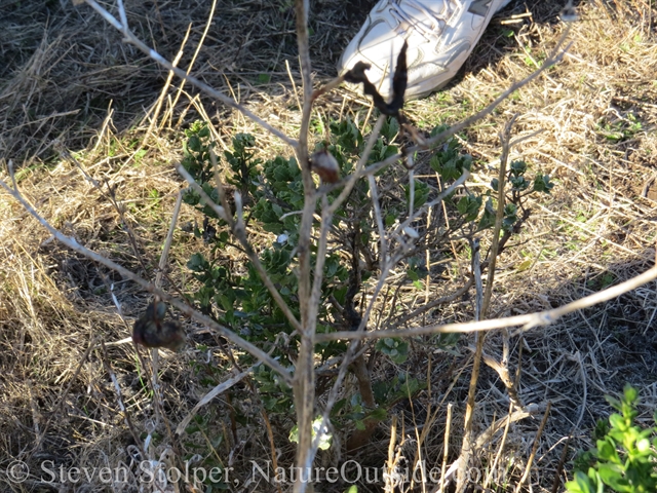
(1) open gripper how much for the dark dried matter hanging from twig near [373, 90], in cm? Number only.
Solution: 4.9
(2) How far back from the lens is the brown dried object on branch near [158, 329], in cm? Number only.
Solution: 78.8
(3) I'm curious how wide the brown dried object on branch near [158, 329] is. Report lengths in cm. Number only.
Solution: 3.8
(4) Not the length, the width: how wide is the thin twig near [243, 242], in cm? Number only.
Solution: 0.5
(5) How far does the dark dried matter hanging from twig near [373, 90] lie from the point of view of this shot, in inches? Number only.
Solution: 29.0
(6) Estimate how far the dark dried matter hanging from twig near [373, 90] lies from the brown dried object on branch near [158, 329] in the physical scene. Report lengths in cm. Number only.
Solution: 23.3
